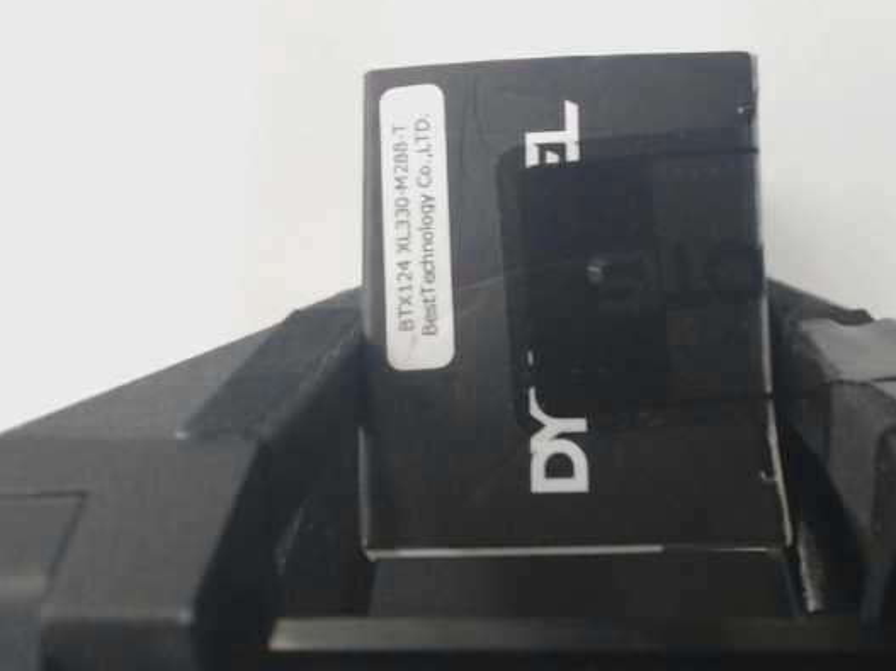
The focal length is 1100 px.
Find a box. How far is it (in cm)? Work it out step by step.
Pixel: (567, 327)
Edges: (557, 58), (576, 550)
Apparent size = sqrt((576 - 557)**2 + (550 - 58)**2) = 492 px
Actual size ~ 5.7 cm
Depth = focal length * actual size / apparent size = 1100 * 5.7 / 492 = 12.7 cm
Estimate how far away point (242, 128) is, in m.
0.196
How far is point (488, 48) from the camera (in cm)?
19.6
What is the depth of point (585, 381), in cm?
12.6
